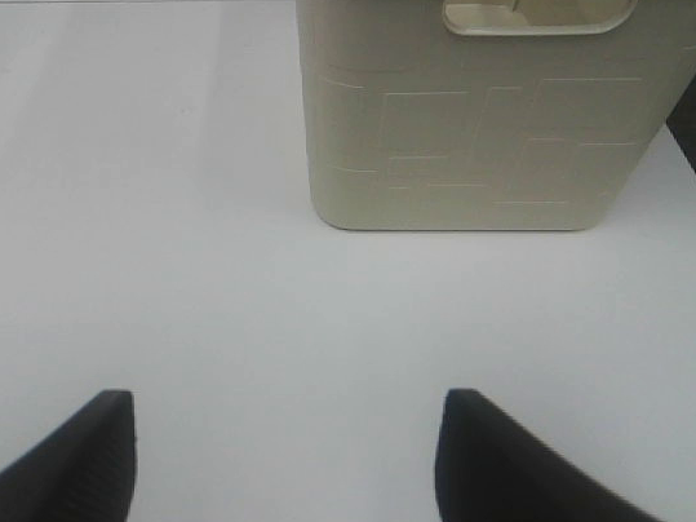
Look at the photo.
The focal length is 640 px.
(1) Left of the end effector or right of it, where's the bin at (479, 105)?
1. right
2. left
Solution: 1
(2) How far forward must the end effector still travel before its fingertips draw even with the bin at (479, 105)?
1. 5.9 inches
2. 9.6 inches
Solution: 2
